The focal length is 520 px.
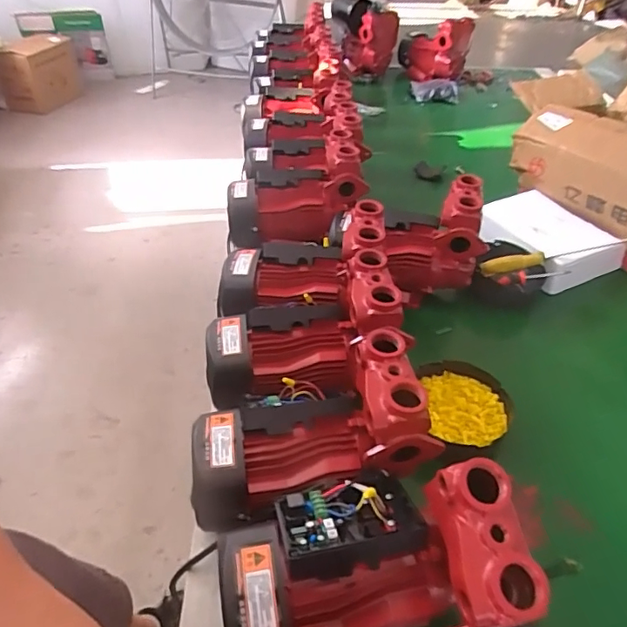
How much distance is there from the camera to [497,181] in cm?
130.8

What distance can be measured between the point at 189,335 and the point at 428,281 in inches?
43.95

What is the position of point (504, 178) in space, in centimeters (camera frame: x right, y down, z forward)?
(48.3, -34.0, 130.3)

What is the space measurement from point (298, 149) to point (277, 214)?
7.79 inches

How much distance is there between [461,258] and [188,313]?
1.250 meters

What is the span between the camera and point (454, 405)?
695 mm

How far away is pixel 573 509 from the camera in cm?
63.9

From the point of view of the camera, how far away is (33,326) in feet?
6.107

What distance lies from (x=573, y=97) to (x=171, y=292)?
144.2 cm

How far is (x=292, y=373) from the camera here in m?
0.653

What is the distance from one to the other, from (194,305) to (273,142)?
96.3 centimetres

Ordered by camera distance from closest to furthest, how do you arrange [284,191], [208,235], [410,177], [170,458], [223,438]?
[223,438]
[284,191]
[410,177]
[170,458]
[208,235]

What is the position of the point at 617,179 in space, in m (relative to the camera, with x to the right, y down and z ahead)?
(0.525, -0.231, 0.891)

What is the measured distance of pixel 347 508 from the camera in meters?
0.468

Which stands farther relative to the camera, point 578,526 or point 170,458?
point 170,458

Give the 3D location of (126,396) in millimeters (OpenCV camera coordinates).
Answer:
(-591, 263, 1631)

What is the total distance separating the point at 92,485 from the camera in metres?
1.422

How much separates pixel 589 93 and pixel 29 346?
1804mm

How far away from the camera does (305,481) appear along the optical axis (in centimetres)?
54.7

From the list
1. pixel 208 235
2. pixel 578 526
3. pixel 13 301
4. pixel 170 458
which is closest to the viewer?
pixel 578 526

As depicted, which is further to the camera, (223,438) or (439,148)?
(439,148)

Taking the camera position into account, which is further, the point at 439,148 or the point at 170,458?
the point at 170,458

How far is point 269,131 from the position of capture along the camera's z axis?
1109mm
